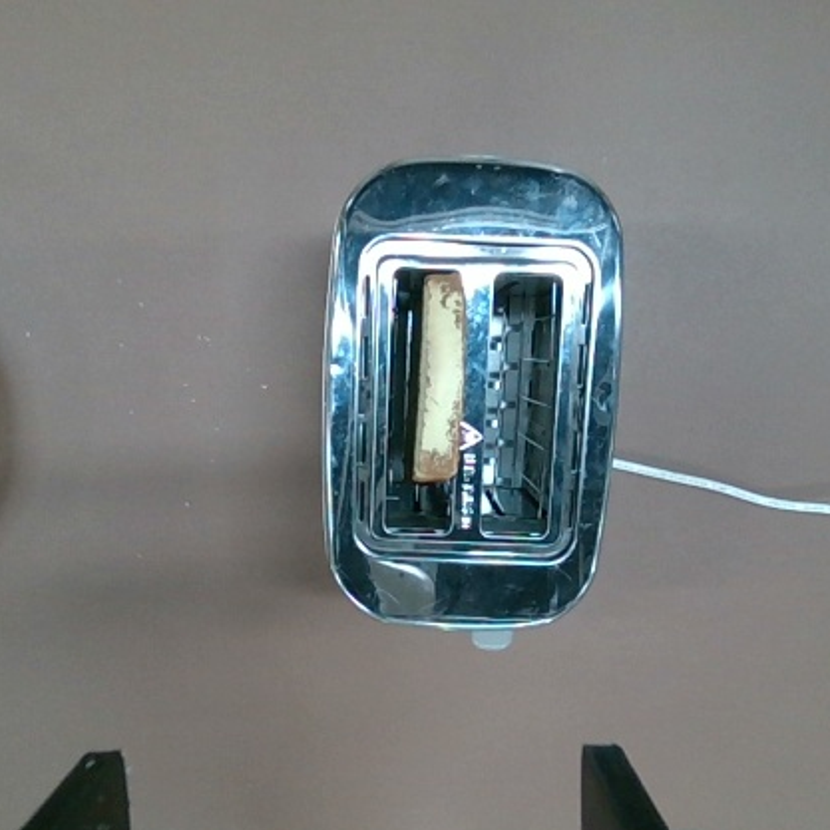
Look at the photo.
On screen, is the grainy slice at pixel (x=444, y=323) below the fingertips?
No
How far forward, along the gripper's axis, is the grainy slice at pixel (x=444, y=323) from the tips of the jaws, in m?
Approx. 0.244 m
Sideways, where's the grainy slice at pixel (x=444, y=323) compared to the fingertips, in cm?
Right 3.3 cm
